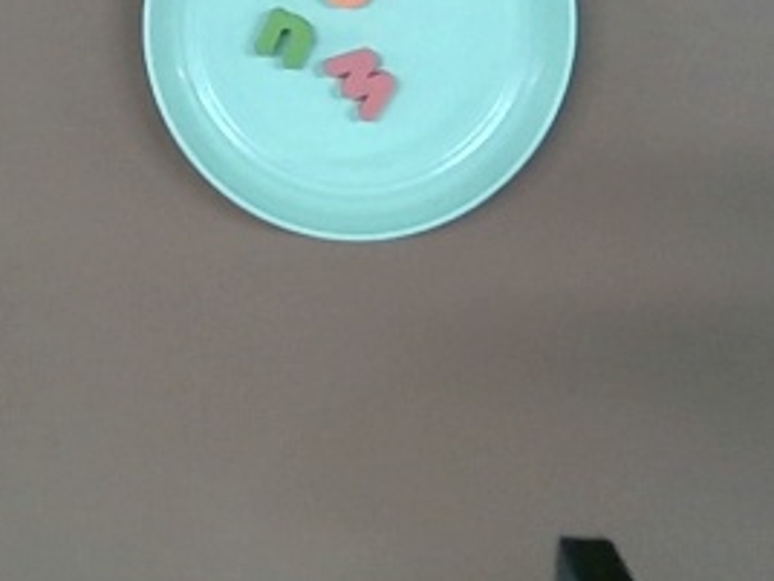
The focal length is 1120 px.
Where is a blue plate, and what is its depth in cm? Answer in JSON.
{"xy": [466, 18], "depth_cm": 53.0}
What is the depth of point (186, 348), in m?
0.577
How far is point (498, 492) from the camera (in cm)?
59.2
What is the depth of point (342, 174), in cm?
54.9
